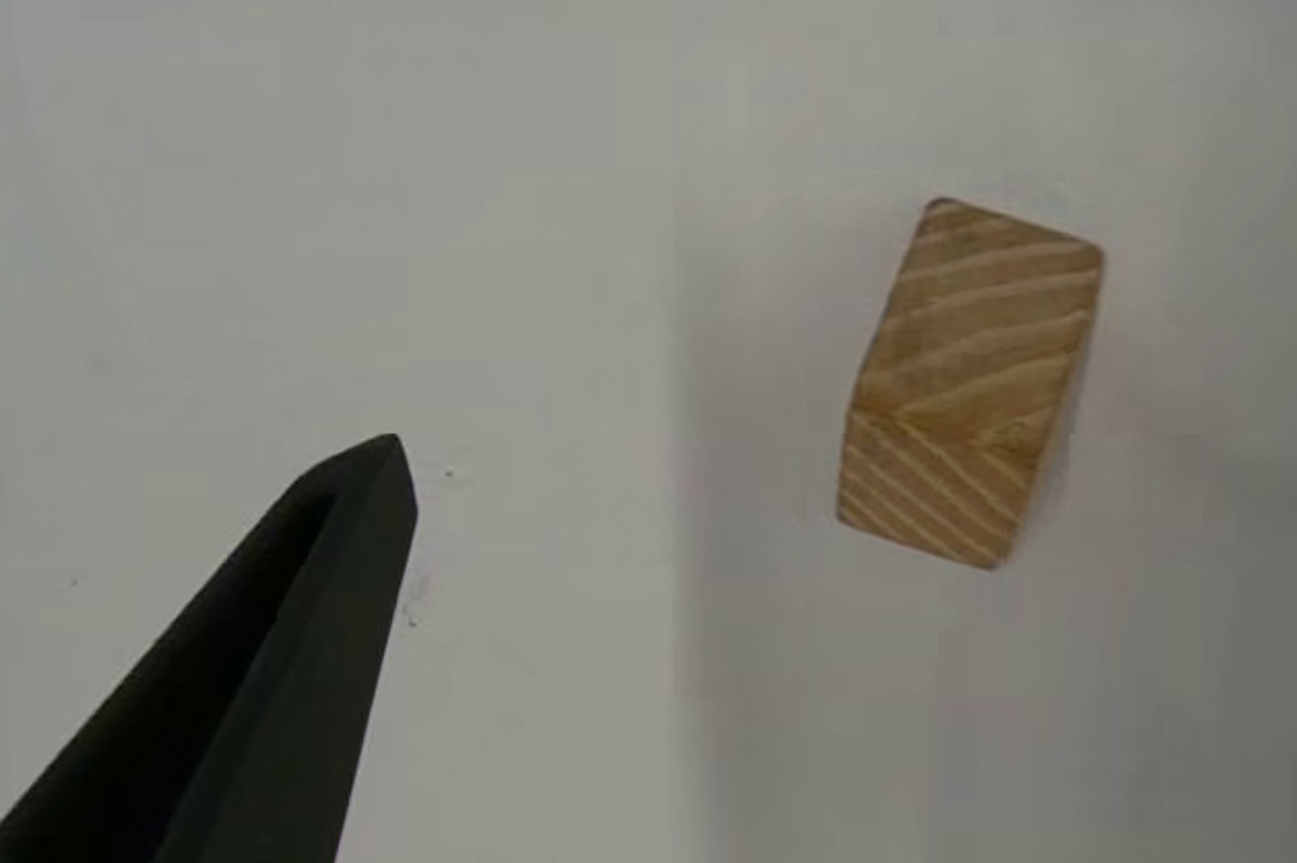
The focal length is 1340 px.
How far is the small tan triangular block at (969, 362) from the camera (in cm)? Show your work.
Physical span ~ 4.6 cm
Edge pixels: (907, 543), (1019, 221)
Span in pixels = sqrt((1019 - 907)**2 + (543 - 221)**2) = 341 px
Distance = focal length * physical span / span in pixels = 1340 * 4.6 / 341 = 18.1 cm
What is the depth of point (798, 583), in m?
0.20
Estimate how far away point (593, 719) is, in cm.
21.4
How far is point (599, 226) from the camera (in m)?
0.19
